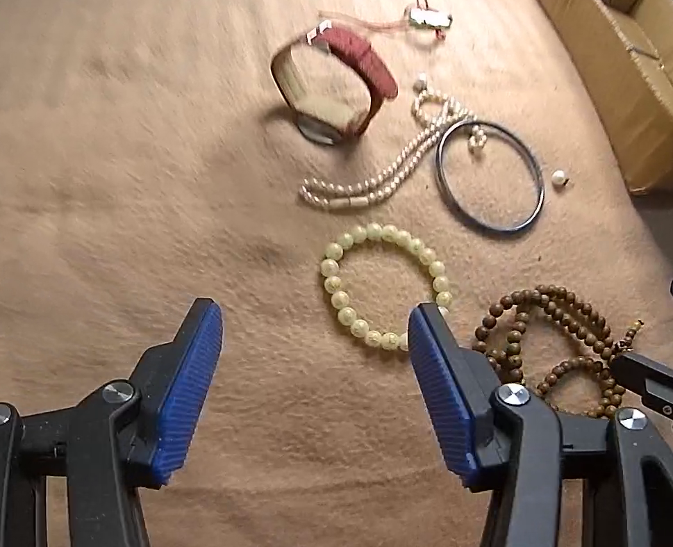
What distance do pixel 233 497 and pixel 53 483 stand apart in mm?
81

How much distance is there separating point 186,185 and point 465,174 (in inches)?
5.78

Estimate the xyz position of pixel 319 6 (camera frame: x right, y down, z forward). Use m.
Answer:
(-0.010, -0.179, 0.249)

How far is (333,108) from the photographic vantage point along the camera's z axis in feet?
0.724

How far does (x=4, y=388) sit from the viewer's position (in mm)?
146

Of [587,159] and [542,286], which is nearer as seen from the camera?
[542,286]

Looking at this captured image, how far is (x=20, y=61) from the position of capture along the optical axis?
7.65 inches

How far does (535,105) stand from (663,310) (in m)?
0.167

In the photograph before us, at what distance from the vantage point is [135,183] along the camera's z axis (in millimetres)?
187

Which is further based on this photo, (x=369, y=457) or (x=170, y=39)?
(x=170, y=39)

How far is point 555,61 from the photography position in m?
0.278

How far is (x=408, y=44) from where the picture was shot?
251mm

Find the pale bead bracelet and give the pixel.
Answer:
[386, 285]

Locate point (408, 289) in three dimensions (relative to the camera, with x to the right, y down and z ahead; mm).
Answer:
(33, 8, 197)

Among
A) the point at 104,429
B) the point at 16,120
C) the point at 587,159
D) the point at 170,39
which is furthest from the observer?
the point at 587,159

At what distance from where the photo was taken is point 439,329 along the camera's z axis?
0.102m

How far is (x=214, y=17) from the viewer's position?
0.231 metres

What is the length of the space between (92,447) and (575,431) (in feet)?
0.290
